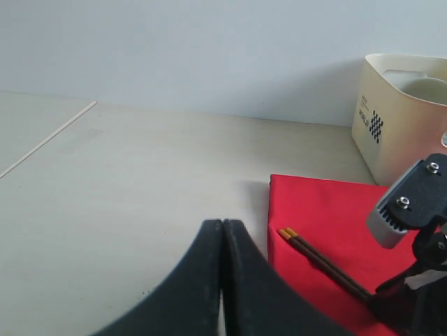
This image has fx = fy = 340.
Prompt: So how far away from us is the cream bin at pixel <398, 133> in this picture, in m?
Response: about 0.438 m

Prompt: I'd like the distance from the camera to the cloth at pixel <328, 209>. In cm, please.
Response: about 42.1 cm

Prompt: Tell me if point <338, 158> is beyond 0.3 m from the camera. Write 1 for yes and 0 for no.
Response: 1

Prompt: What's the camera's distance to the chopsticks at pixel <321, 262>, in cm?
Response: about 34.9 cm

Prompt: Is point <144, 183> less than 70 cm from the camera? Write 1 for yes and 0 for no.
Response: 1

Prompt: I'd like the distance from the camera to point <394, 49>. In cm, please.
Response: about 57.8 cm

